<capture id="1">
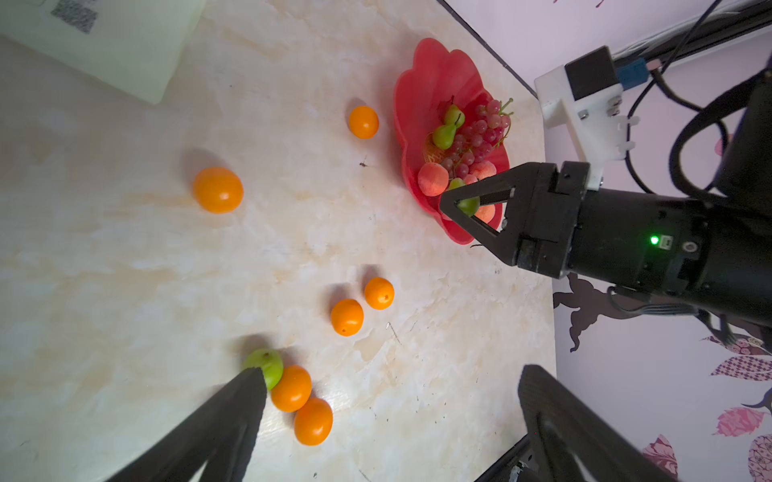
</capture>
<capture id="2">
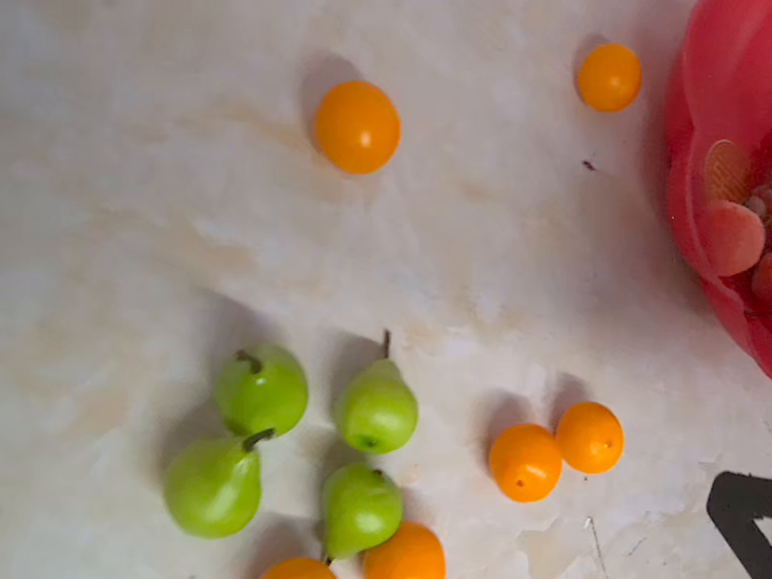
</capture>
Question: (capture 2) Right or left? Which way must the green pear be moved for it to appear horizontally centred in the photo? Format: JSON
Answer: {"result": "right"}

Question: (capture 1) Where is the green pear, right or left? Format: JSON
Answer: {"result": "left"}

